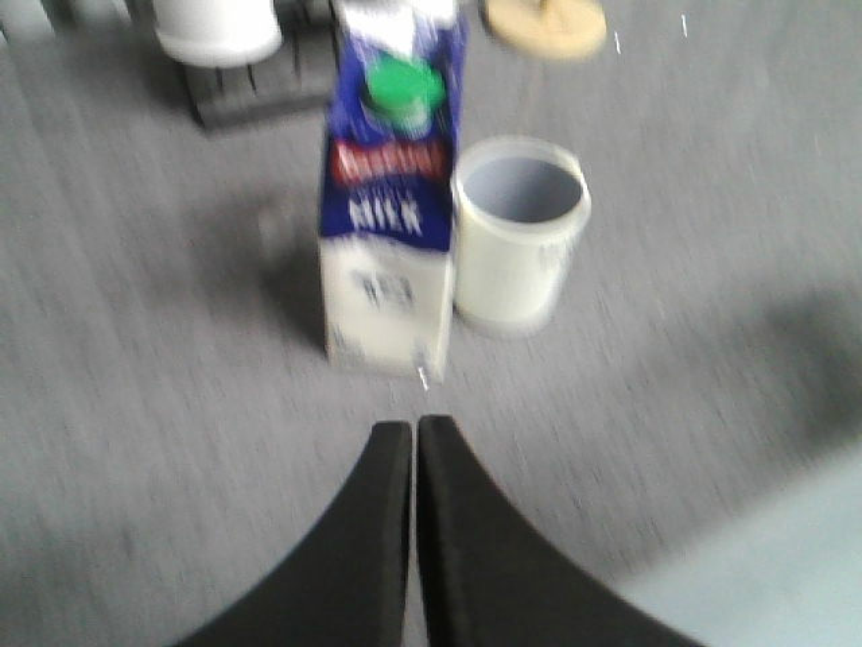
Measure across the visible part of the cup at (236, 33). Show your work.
True size ≈ 9.4 cm
Endpoints: (156, 33), (280, 33)
Apparent size = 280 − 156 = 124 px
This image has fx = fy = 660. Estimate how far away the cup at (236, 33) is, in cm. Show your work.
Distance = focal length × true size ÷ apparent size = 660 × 9.4 ÷ 124 = 50.0 cm
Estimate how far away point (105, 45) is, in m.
0.651
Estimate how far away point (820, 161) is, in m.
0.581
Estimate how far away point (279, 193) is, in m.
0.535
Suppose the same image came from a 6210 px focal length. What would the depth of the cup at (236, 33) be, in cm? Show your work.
Distance = focal length × true size ÷ apparent size = 6210 × 9.4 ÷ 124 = 470.8 cm
